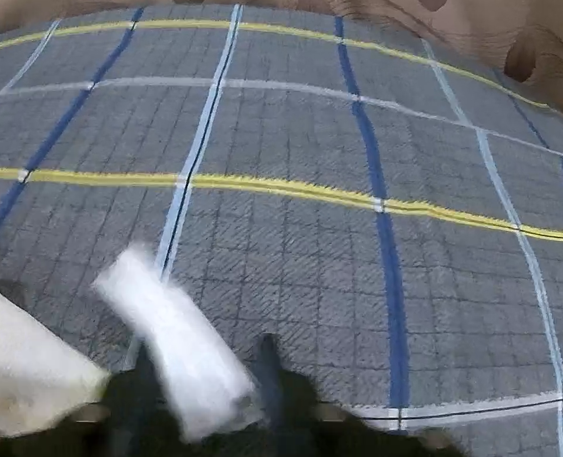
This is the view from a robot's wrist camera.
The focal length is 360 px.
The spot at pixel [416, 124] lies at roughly 251mm from the camera.
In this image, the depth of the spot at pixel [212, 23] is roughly 314mm.
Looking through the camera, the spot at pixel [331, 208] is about 185mm away.
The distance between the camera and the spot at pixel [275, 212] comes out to 178mm.
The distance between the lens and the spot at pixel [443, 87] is 303mm.
